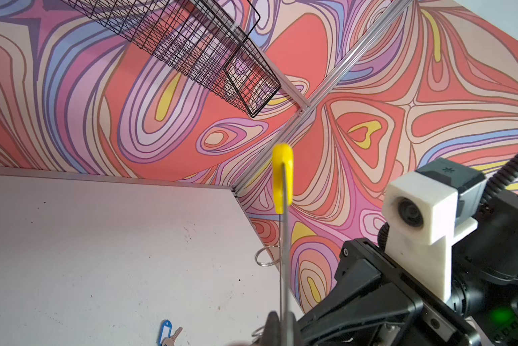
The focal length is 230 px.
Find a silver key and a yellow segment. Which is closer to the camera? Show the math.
Silver key: at (169, 342), depth ≈ 44.0 cm
Yellow segment: at (167, 97), depth ≈ 54.5 cm
Depths: 44.0 < 54.5
Closer: silver key
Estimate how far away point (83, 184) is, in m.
0.517
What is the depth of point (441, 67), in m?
0.673
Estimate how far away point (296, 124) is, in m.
0.890
